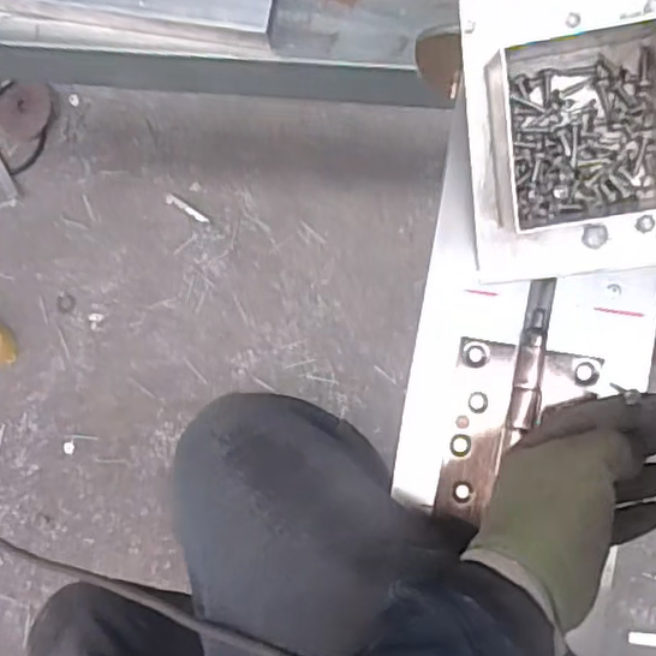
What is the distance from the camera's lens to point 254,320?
1.16m

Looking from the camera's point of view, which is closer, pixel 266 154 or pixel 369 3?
pixel 369 3

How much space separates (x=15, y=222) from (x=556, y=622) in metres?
1.10

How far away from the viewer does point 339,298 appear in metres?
1.15

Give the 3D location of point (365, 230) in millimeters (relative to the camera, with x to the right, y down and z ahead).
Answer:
(56, -144, 1147)

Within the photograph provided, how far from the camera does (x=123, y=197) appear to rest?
120.8cm

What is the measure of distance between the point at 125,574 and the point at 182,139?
68.4cm

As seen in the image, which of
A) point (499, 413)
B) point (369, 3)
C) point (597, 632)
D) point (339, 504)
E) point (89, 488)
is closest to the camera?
point (339, 504)

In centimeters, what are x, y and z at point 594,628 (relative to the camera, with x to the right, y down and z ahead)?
(38.5, 43.5, 105.6)

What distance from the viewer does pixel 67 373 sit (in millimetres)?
1171

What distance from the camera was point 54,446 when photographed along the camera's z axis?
1.18m

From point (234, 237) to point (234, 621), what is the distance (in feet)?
2.65

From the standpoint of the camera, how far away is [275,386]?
113.6cm

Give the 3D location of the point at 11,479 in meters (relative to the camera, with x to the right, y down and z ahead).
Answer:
(-0.506, 0.243, 1.176)

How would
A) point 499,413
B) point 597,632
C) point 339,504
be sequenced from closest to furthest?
1. point 339,504
2. point 499,413
3. point 597,632

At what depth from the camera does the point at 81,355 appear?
1174mm

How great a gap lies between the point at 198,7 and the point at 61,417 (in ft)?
2.39

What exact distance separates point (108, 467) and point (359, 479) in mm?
796

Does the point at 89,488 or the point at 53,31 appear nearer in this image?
the point at 53,31

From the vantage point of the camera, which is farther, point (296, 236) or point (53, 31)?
point (296, 236)

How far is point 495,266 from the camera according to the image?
52.4 cm

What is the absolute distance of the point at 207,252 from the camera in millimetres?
1177

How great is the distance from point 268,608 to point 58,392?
0.85 meters
